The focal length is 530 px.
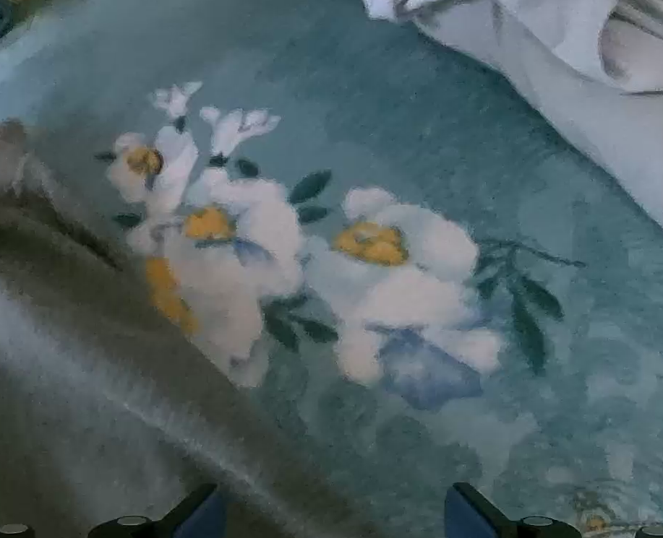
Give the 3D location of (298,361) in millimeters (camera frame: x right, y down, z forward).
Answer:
(-12, 35, 203)

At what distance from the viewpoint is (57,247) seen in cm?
19.9

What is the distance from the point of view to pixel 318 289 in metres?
0.218

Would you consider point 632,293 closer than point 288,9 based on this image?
Yes

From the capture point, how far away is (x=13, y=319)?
176mm

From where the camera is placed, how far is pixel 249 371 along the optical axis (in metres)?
0.204

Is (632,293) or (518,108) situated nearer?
(632,293)

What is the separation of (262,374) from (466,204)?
113 millimetres

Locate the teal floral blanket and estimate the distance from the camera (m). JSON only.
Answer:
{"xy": [596, 385], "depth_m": 0.184}

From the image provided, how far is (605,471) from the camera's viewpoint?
16.7 cm

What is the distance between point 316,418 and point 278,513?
0.049 metres

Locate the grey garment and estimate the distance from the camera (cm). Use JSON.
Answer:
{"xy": [3, 399], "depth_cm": 17.6}

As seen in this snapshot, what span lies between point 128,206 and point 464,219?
16.0cm

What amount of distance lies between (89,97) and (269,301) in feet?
0.652

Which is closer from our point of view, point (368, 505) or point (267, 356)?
point (368, 505)

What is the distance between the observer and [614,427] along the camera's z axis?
0.575ft

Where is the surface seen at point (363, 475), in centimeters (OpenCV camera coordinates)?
(1.1, 7.1, 17.8)

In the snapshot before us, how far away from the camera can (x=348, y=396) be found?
0.194 m

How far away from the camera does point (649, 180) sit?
0.205 m
